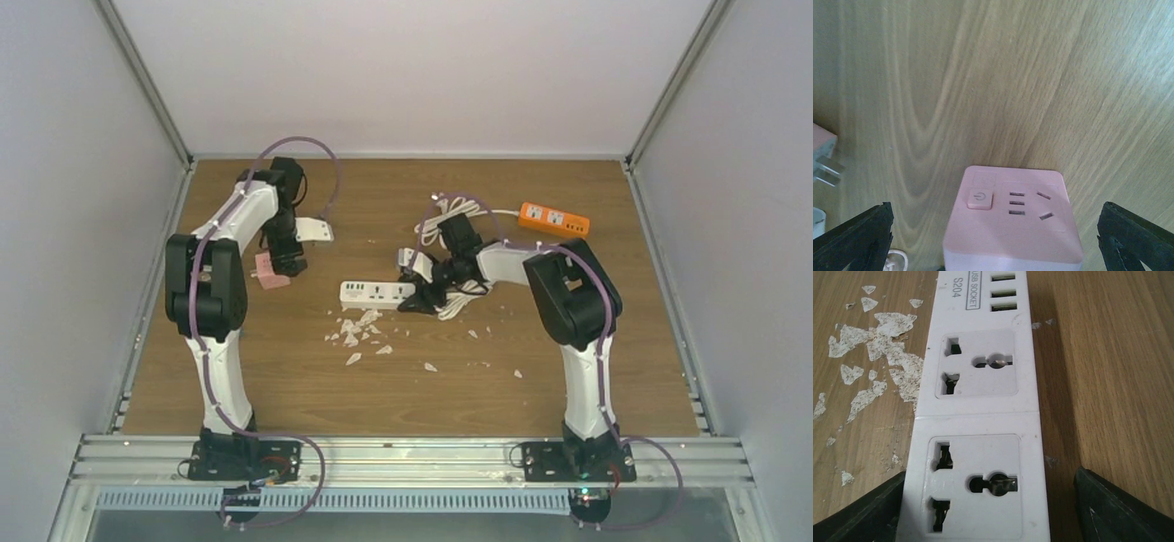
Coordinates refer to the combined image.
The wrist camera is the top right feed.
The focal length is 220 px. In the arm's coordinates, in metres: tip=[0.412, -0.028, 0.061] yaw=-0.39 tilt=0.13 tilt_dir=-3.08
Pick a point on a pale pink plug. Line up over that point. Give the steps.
Pale pink plug: pixel (824, 155)
Where the gripper would land: (1002, 157)
Offset right in the image ≈ -0.112 m
Offset up in the image ≈ 0.002 m
Image right, in the arm's axes = (cos(yaw), sin(yaw)) = (cos(-0.39), sin(-0.39)) = (0.925, -0.380)
Image up, in the arm's axes = (-sin(yaw), cos(yaw)) = (0.380, 0.925)
Move = offset right × image right + offset up × image up = -0.112 × (0.925, -0.380) + 0.002 × (0.380, 0.925) = (-0.103, 0.044) m
Target = tip + move = (0.412, -0.028) + (-0.103, 0.044) = (0.309, 0.016) m
Length of the move = √((-0.103)² + 0.044²) = 0.112 m
Lined up to begin with (within 0.02 m)? 0.112 ≥ 0.02, so no
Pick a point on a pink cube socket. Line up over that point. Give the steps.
Pink cube socket: pixel (1010, 203)
Where the gripper would land: (1002, 157)
Offset right in the image ≈ 0.007 m
Offset up in the image ≈ -0.007 m
Image right, in the arm's axes = (cos(yaw), sin(yaw)) = (cos(-0.39), sin(-0.39)) = (0.925, -0.380)
Image up, in the arm's axes = (-sin(yaw), cos(yaw)) = (0.380, 0.925)
Move = offset right × image right + offset up × image up = 0.007 × (0.925, -0.380) + (-0.007) × (0.380, 0.925) = (0.004, -0.009) m
Target = tip + move = (0.412, -0.028) + (0.004, -0.009) = (0.416, -0.037) m
Length of the move = √(0.004² + (-0.009)²) = 0.010 m
Lined up to begin with (within 0.02 m)? 0.010 < 0.02, so yes
